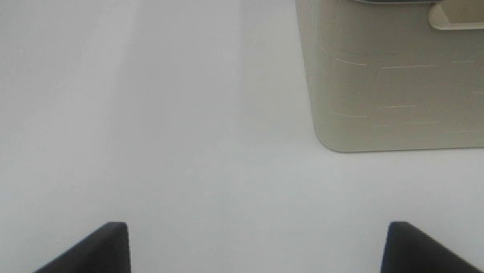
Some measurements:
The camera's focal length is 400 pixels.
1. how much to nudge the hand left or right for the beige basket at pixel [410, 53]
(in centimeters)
Right: 13.5 cm.
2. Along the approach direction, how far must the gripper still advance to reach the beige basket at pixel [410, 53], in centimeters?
Around 24.4 cm.
